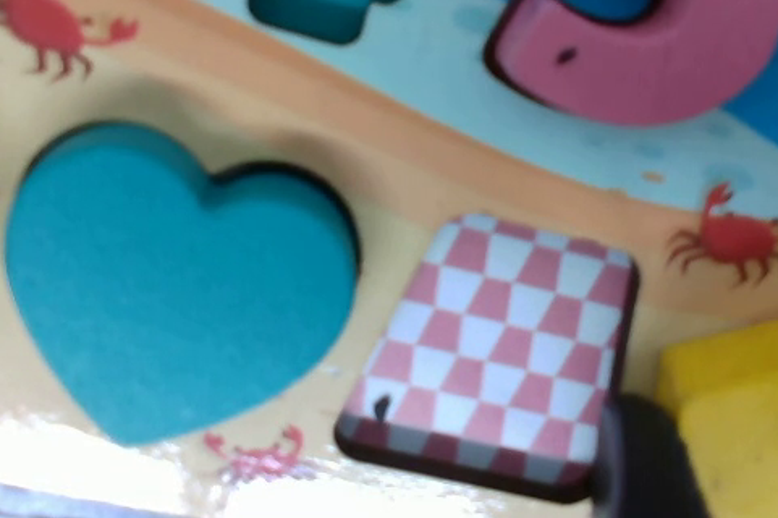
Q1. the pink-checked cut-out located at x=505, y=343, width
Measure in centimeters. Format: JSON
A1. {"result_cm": 2.8}

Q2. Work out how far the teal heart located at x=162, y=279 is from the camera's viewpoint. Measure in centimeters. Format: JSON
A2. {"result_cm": 9.5}

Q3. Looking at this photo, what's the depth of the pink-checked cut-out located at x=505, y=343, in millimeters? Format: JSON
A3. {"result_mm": 112}

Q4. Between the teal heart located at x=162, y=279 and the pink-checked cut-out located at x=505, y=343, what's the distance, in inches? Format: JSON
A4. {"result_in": 1.6}

